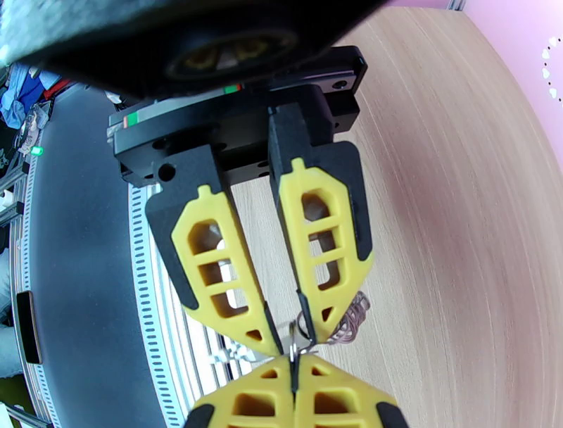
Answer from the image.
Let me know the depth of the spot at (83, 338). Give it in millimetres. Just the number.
393

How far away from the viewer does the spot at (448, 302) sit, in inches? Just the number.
15.1

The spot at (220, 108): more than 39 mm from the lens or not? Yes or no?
yes

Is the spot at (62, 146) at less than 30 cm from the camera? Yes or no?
no

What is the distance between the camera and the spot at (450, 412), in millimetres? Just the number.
338

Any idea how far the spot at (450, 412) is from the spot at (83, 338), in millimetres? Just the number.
636

